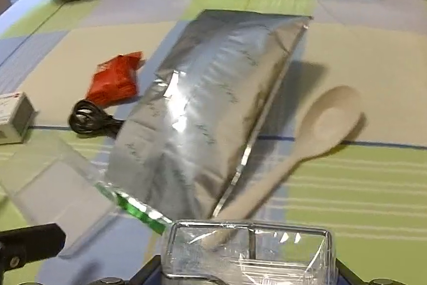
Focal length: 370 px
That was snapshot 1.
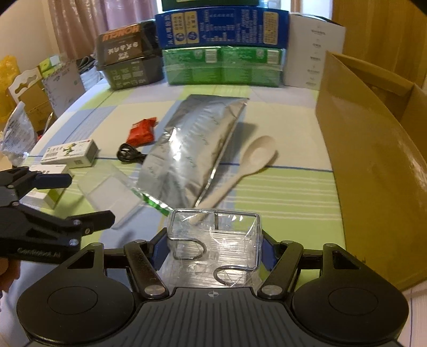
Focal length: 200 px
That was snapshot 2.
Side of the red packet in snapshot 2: left.
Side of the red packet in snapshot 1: left.
